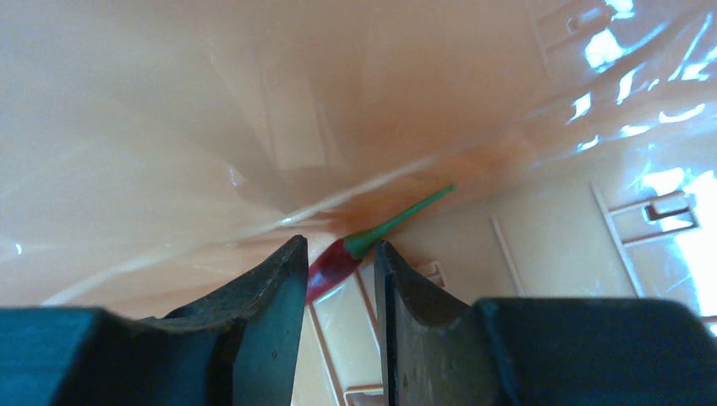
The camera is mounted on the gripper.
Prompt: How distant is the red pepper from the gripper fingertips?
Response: 6 mm

